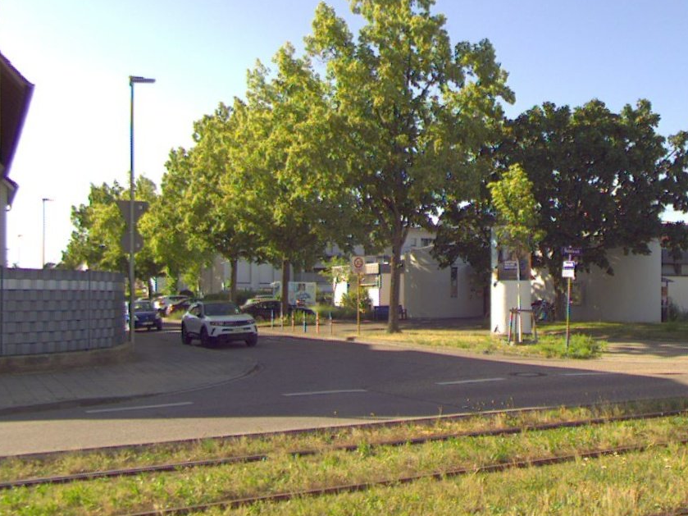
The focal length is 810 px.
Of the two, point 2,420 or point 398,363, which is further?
point 398,363

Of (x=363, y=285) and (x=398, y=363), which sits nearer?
(x=398, y=363)

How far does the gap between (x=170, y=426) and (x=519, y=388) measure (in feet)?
19.6

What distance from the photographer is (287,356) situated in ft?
71.7

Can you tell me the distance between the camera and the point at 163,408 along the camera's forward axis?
11.5 metres

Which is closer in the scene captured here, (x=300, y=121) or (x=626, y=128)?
(x=300, y=121)

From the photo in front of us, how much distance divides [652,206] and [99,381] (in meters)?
22.4

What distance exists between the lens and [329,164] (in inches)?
1088

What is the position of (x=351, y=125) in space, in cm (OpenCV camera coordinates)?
(31, -441, 2840)

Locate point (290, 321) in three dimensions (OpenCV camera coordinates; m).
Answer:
(-2.68, 3.18, 42.34)

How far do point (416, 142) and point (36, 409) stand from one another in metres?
19.9

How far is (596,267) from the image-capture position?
122ft

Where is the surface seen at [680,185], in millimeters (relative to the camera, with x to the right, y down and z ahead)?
(14367, -2985, 33509)

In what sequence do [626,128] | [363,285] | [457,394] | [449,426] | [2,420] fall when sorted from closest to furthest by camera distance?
[449,426] < [2,420] < [457,394] < [626,128] < [363,285]

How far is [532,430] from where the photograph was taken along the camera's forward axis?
8.59 meters

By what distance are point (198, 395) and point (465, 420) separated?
5.28 metres

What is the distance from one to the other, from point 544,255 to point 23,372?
24186 mm

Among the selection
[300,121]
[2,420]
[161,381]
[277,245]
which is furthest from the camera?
[277,245]

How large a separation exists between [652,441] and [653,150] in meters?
28.0

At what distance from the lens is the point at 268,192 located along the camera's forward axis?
39.3m

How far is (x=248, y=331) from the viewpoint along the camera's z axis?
27.5 meters

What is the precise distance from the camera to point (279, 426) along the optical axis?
9580 mm

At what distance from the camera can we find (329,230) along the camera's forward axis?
126ft
